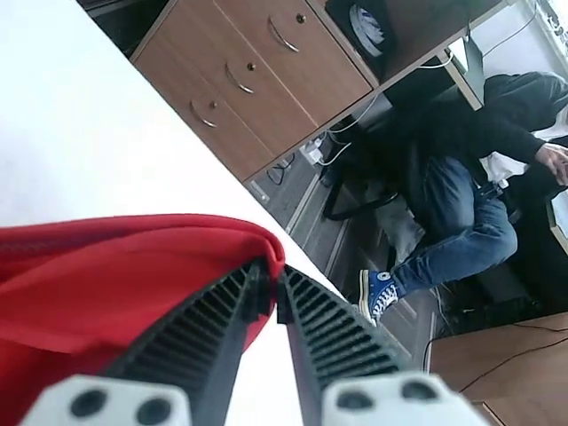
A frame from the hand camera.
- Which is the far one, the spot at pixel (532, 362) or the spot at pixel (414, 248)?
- the spot at pixel (414, 248)
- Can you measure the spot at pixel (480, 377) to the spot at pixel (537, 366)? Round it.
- About 0.2 metres apart.
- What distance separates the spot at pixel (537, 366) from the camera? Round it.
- Depth: 1.4 metres.
